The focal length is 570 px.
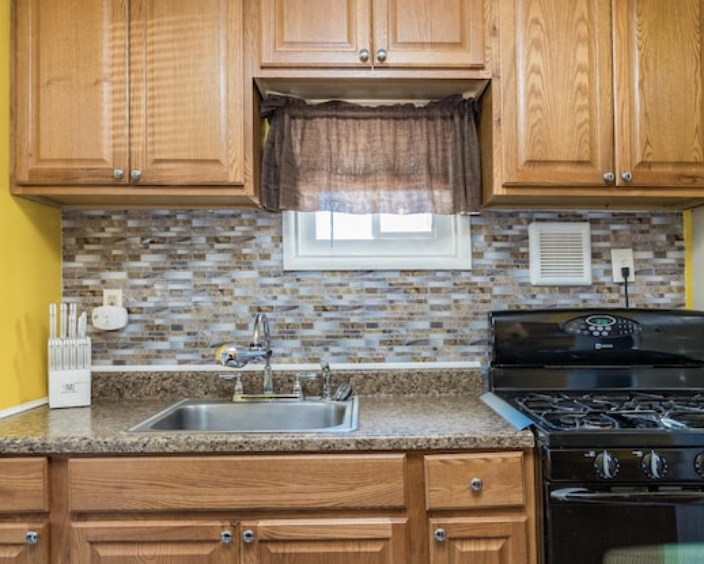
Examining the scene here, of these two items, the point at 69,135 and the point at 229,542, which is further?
the point at 69,135

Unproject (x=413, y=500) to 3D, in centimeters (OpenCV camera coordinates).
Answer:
(16, 56, 144)

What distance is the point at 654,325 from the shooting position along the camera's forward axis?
1.89 metres

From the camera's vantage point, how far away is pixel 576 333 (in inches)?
74.7

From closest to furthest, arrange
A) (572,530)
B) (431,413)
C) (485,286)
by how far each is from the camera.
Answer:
(572,530), (431,413), (485,286)

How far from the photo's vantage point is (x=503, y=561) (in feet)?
4.66

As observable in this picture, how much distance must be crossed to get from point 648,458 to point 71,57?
1978 millimetres

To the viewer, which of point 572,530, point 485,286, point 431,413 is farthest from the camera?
point 485,286

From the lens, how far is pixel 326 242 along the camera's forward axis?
2102mm

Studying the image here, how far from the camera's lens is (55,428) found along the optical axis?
1592 mm

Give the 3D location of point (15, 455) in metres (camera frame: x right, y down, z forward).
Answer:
(-0.84, 0.44, 1.49)

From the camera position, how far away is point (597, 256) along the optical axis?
6.79ft

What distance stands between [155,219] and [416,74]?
1.06 m

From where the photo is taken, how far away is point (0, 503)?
1.48m

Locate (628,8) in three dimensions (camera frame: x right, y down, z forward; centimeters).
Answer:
(88, -86, 175)

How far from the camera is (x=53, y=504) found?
1.49 meters

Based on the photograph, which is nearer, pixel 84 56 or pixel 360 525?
pixel 360 525

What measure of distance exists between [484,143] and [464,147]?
0.08 m

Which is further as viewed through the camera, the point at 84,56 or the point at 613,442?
the point at 84,56

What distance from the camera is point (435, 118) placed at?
6.56ft

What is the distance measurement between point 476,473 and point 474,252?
891 millimetres

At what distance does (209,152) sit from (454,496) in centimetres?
122

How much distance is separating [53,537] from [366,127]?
5.04 feet
